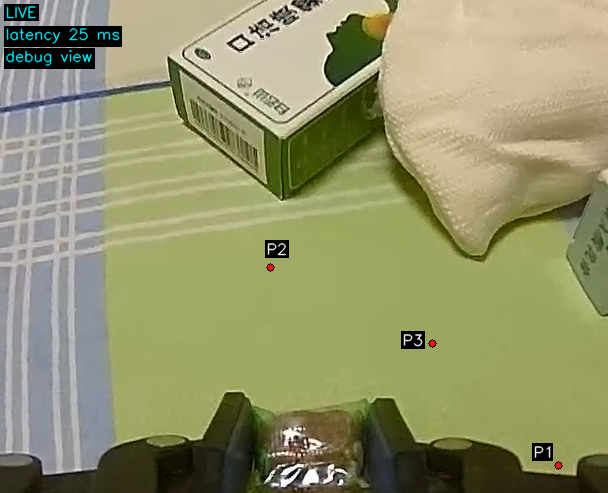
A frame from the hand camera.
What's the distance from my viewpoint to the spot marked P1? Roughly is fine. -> 17 cm
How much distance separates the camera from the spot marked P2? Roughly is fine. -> 21 cm
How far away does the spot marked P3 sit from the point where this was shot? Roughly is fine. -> 19 cm
